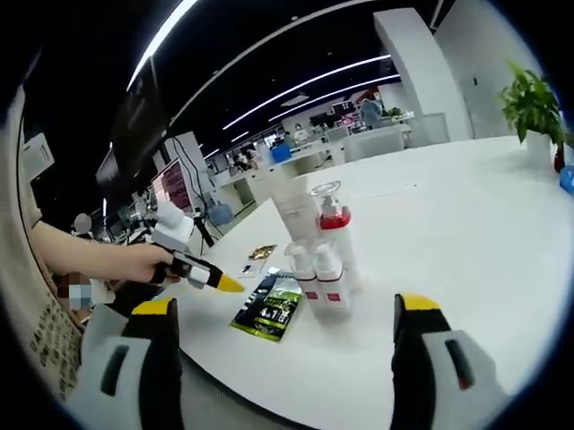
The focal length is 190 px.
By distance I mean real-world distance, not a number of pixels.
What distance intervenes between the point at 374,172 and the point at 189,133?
465.0 cm

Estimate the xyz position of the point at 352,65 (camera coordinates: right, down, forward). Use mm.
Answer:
(1521, -3382, 3087)

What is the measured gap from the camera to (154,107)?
423mm

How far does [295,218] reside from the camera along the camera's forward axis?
0.25 meters

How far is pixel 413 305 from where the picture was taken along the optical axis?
7.2 centimetres

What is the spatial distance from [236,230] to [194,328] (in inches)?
18.86

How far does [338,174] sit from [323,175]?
4.59 inches

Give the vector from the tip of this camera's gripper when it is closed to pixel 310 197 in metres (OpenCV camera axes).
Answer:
(0.021, -0.077, 0.105)

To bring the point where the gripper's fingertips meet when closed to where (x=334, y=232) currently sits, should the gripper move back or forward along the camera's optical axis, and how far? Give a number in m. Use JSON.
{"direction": "forward", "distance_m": 0.096}

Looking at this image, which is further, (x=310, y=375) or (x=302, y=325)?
(x=302, y=325)

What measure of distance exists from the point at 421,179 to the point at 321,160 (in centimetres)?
390.4

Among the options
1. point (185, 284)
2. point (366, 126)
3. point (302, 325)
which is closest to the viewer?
point (302, 325)

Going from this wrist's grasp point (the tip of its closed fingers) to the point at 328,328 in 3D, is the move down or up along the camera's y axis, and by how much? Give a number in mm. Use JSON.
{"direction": "down", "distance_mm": 99}

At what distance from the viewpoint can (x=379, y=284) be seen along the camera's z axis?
245 mm

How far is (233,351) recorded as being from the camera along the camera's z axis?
226 mm

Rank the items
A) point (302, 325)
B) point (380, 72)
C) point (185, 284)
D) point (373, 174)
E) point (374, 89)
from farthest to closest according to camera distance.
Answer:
1. point (374, 89)
2. point (380, 72)
3. point (373, 174)
4. point (185, 284)
5. point (302, 325)

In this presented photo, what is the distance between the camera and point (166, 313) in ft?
0.25

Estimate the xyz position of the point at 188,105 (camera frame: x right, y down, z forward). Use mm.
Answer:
(-1850, -2107, 2841)

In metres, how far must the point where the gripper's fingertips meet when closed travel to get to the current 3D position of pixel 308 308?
0.17

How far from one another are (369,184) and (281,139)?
4.93 metres

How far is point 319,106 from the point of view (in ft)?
15.46

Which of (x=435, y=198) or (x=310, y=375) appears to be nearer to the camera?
(x=310, y=375)

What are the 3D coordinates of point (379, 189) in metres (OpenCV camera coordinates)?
(0.304, -0.081, 0.549)

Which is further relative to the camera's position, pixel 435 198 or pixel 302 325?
pixel 435 198

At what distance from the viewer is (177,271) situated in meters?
0.27

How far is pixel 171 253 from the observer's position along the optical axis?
0.862 feet

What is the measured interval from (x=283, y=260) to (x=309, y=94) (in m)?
5.49
